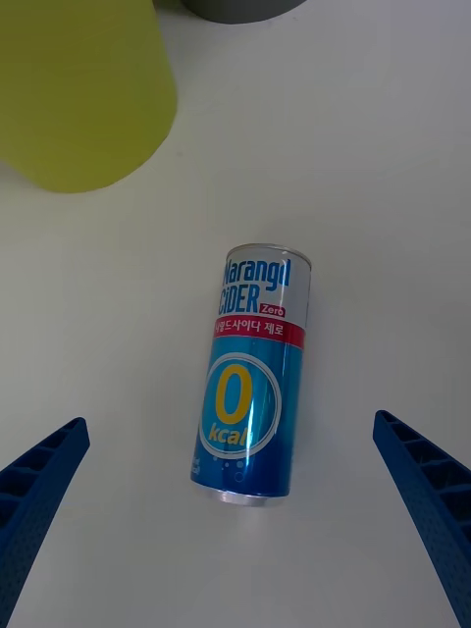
For the gray bin versus the can located at (247, 422), the deeper object is the gray bin.
The can located at (247, 422) is roughly 4.9 centimetres across.
Lengthwise, the can located at (247, 422) comes in at around 13.3 centimetres.
Taking depth into account, the can located at (247, 422) and the gray bin located at (226, 12) are 35.5 centimetres apart.
